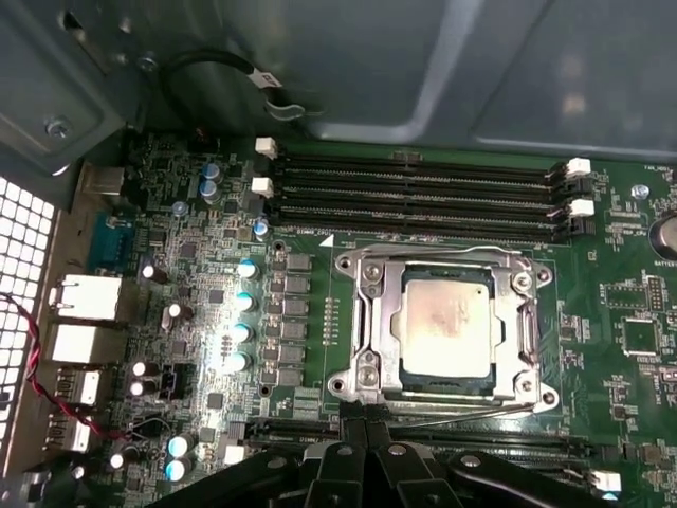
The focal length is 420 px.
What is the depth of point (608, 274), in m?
0.20
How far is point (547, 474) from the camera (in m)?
0.17
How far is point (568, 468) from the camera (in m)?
0.17
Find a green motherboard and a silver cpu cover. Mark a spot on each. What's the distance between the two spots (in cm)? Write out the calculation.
Green motherboard: at (607, 307), depth ≈ 19.6 cm
Silver cpu cover: at (445, 318), depth ≈ 18.6 cm
Gap in the image plane ≈ 8.0 cm
Depth gap = 19.6 − 18.6 = 1.0 cm
Distance = √(gap in the image plane² + depth gap²) = √(8.0² + 1.0²) = 8.1 cm
